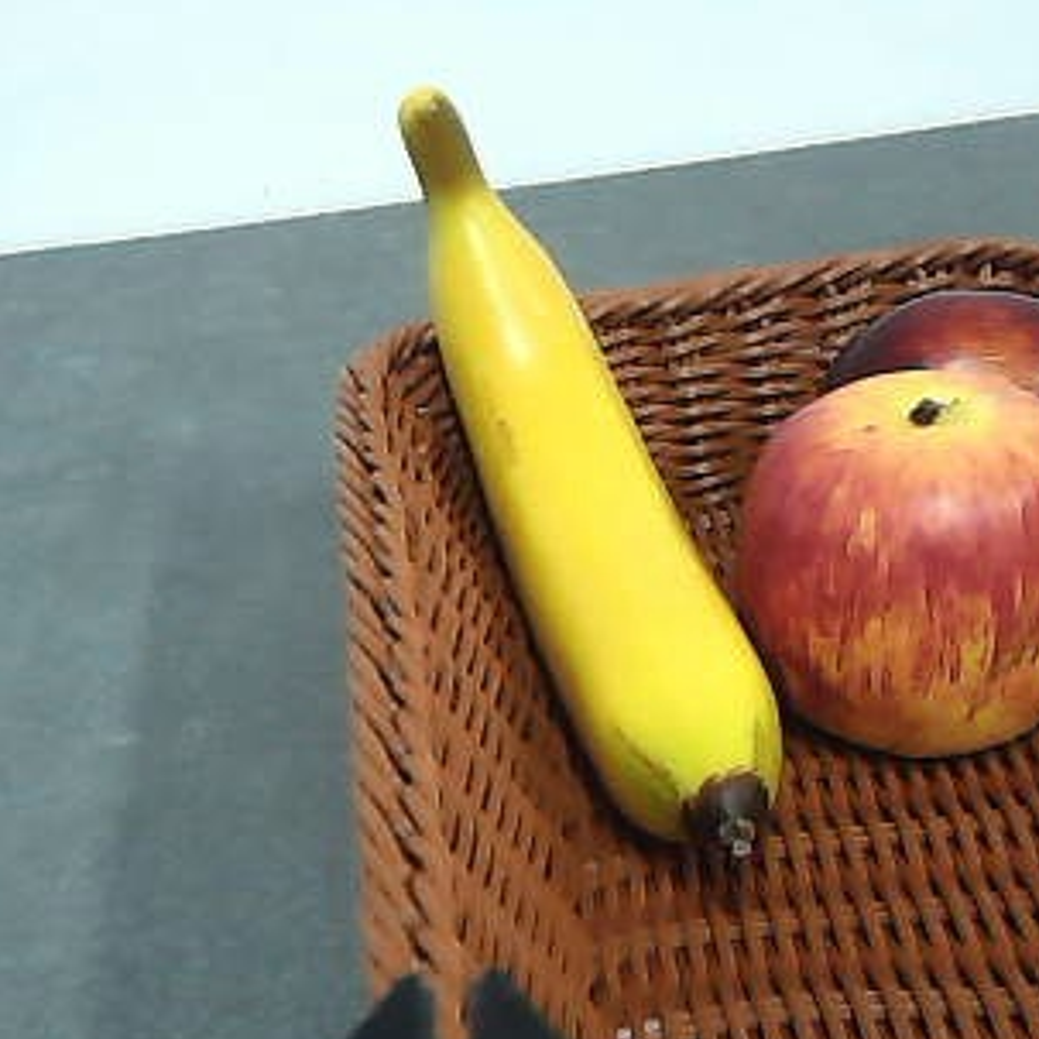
Input: To centre the red apple near (920, 557), which direction would be counterproductive to pan, right or left?
Output: left
Input: If the red apple near (920, 557) were pushed straight away from the yellow banana near (660, 680), which way would it move from the camera's view, right or left?
Output: right
